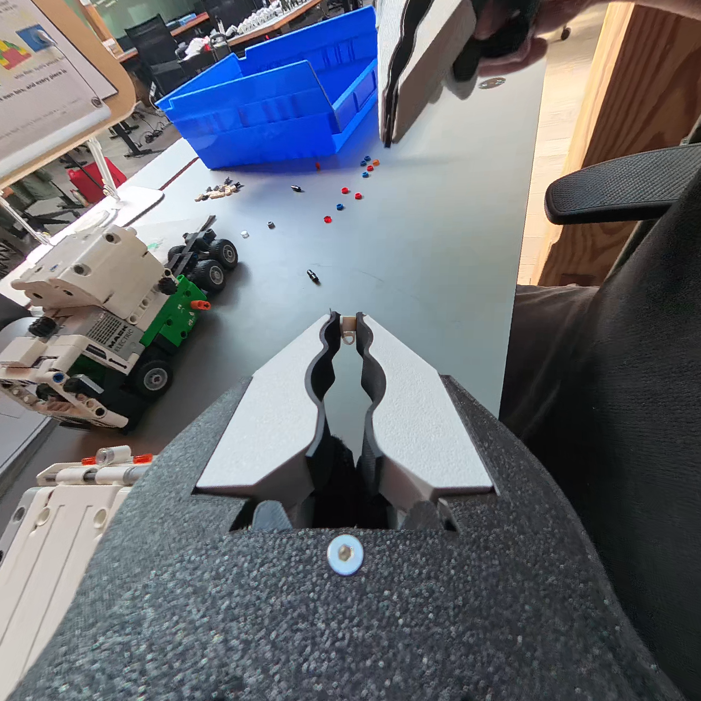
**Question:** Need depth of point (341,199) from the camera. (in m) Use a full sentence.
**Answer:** The distance between the camera and point (341,199) comes out to 0.339 m.

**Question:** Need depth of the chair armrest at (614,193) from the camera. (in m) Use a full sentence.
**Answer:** The distance between the camera and the chair armrest at (614,193) comes out to 0.286 m.

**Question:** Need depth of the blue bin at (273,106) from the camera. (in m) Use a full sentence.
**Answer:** The distance between the camera and the blue bin at (273,106) comes out to 0.383 m.

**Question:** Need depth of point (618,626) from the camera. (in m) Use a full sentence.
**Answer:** The distance between the camera and point (618,626) comes out to 0.045 m.

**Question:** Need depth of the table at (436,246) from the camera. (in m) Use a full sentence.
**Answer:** The distance between the camera and the table at (436,246) comes out to 0.250 m.

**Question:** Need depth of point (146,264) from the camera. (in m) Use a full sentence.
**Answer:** The distance between the camera and point (146,264) comes out to 0.221 m.

